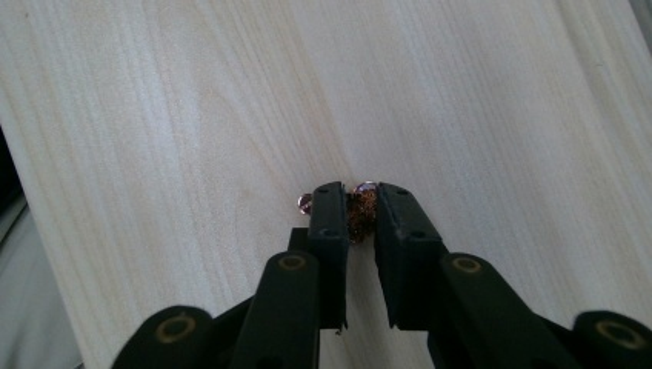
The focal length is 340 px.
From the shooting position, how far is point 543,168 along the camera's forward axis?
0.114 metres

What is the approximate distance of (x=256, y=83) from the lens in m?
0.114

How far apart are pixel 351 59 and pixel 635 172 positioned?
0.345 feet

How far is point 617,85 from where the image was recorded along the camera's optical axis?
0.377 ft

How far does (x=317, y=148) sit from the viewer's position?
11.4 centimetres

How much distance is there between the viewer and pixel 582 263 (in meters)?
0.113

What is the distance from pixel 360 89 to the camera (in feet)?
0.375

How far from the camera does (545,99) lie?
0.115 metres

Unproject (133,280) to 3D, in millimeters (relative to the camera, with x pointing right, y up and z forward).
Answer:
(-64, -32, 111)

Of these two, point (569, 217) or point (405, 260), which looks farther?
point (569, 217)

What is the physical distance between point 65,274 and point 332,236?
0.324 ft

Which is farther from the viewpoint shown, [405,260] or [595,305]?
[595,305]

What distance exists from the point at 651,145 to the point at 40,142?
0.208 m

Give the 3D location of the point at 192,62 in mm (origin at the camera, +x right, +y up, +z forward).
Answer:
(-45, 42, 114)

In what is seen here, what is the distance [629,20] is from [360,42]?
3.68 inches

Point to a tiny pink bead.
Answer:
(305, 202)

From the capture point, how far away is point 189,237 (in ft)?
0.367

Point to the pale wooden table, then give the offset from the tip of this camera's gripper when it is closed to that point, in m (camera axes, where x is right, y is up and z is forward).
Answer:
[192,116], offset (-0.054, 0.030, 0.001)
